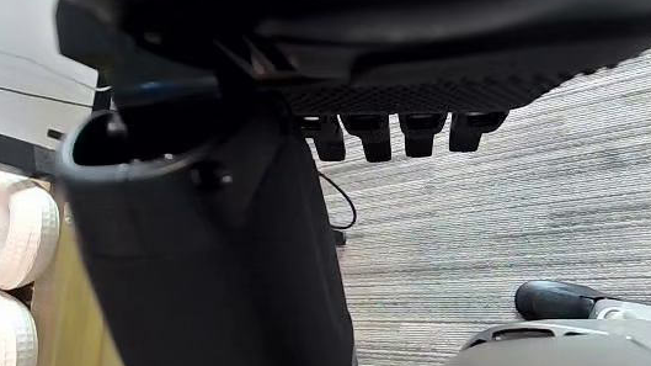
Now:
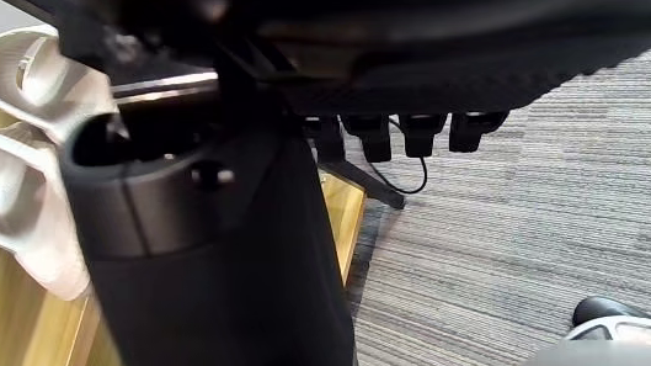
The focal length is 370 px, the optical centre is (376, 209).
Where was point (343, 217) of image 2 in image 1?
hidden
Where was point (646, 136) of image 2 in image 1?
[532, 128]
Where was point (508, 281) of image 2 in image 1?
[454, 286]
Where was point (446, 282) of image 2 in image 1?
[399, 303]
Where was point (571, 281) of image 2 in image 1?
[506, 271]
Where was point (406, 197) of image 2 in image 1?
[345, 232]
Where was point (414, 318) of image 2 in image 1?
[378, 346]
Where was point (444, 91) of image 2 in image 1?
on the gripper
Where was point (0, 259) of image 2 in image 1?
out of view
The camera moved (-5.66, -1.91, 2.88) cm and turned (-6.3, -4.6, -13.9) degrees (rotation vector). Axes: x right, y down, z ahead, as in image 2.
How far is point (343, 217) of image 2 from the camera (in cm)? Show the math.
Same point in image 1: hidden, so can't triangulate
Depth by eye ≈ 61.8 cm
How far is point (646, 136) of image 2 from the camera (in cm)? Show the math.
Same point in image 1: (532, 128)
Lens distortion: small
With the camera's turn undone = (532, 128) rotated by (6.3, 4.6, 13.9) degrees = (594, 127)
Disparity in x = 594 - 646 = -52 px
Pixels from centre = 594 - 376 = 218 px
Depth = (focal length * move right - pixels from centre * move ahead) / disparity = (370 * (-5.66) - 218 * 2.88) / (-52) = (-2094.2 - 627.84) / (-52) = -2722.04 / (-52) = 52.3 cm
